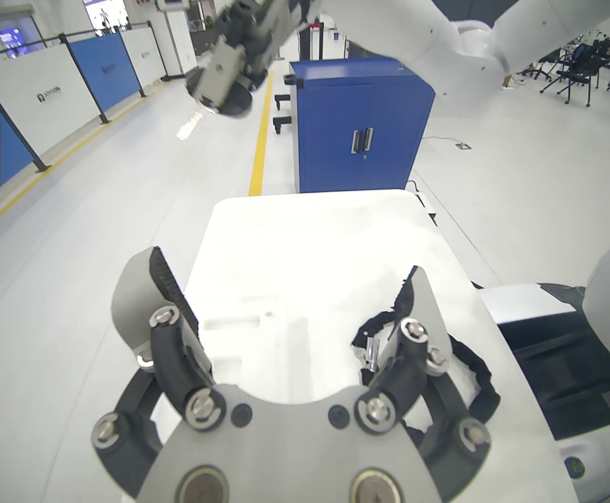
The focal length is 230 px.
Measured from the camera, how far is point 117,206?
1795mm

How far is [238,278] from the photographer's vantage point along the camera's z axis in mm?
502

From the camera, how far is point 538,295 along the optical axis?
68.2 centimetres

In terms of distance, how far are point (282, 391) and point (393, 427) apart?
0.305 m

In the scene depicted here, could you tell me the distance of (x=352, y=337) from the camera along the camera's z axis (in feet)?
1.304

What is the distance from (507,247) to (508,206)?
1.534ft

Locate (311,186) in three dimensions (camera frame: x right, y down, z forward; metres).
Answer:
(0.109, -0.388, 1.291)

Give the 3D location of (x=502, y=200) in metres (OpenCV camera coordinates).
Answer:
(1.565, -0.407, 1.609)

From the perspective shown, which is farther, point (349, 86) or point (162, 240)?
point (162, 240)

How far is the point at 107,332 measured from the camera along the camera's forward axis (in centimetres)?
109.0

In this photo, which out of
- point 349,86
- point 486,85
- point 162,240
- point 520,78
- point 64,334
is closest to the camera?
point 486,85

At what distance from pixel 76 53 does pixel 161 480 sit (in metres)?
4.845

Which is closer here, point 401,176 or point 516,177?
point 401,176

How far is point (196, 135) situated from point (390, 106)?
7.981ft

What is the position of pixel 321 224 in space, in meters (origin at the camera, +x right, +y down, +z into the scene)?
(0.079, -0.083, 0.607)

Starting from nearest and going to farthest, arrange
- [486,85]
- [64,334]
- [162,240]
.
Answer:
[486,85]
[64,334]
[162,240]

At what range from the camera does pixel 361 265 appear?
50.7 centimetres

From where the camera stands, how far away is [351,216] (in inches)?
24.42

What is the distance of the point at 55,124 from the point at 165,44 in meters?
3.394

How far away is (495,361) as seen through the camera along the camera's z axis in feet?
1.148

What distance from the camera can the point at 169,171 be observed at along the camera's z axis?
7.012ft

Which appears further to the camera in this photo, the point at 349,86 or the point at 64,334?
the point at 64,334

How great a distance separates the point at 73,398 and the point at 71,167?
8.777 feet
